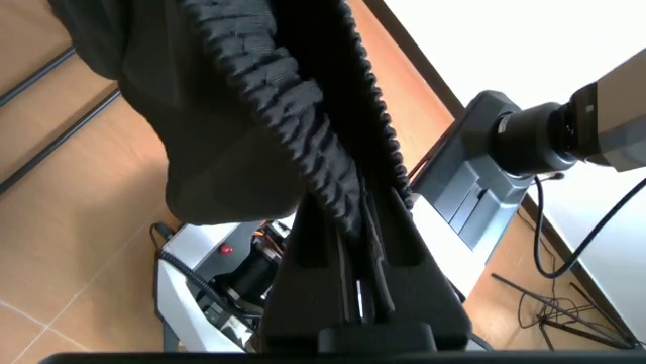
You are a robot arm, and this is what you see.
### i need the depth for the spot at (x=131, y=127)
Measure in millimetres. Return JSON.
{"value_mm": 1049}

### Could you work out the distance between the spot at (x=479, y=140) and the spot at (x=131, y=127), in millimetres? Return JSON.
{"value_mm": 1033}

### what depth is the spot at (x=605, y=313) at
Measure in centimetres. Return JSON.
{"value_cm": 200.6}

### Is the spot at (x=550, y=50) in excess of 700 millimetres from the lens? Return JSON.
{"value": true}

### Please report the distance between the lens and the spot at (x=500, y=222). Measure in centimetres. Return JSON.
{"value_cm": 42.9}

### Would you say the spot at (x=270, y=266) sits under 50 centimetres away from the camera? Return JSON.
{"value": false}

